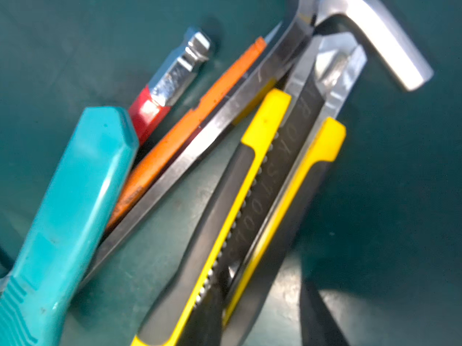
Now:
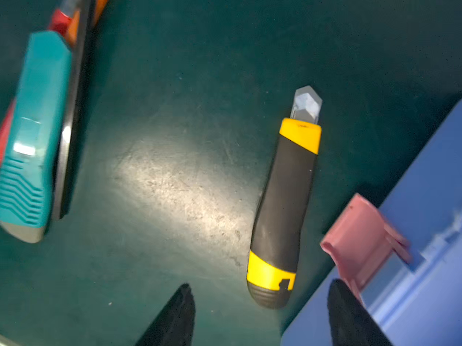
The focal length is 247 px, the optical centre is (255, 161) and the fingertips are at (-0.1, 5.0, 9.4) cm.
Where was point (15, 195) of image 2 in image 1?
[8, 334]
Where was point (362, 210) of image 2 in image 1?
out of view
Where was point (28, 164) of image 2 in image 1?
[29, 300]
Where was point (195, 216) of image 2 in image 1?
out of view
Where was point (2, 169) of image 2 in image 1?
[4, 291]
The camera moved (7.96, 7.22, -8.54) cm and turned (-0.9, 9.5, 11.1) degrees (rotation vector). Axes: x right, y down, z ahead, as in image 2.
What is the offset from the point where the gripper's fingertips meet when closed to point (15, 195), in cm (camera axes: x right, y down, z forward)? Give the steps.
Match in image 1: (8, 334)
Lens distortion: small
With the camera's turn undone = (8, 334) rotated by (0.9, -9.5, -11.1) degrees = (-37, 418)
Disparity in y = 418 - 195 = 223 px
Pixels from centre = 418 - 161 = 257 px
Depth = (focal length · move down - pixels from centre · move ahead) / disparity = (247 · 7.22 - 257 · (-8.54)) / 223 = (1783.34 - (-2194.78)) / 223 = 3978.12 / 223 = 17.8 cm
Right of the camera ≈ -17.4 cm
Down from the camera ≈ 2.3 cm
From the fingertips = (right, down, depth) - fingertips = (-17.4, 2.3, 17.8) - (-0.1, 5.0, 9.4) = (-17.3, -2.7, 8.4) cm
Would closing now pinch that exact spot? no
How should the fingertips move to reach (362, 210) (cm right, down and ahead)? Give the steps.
Match in image 1: out of view, so can't triangulate
Depth by eye ≈ 17.8 cm
Right of the camera ≈ 7.7 cm
Down from the camera ≈ 3.3 cm
From the fingertips = (right, down, depth) - fingertips = (7.7, 3.3, 17.8) - (-0.1, 5.0, 9.4) = (7.8, -1.7, 8.4) cm
Would closing now pinch that exact spot? no
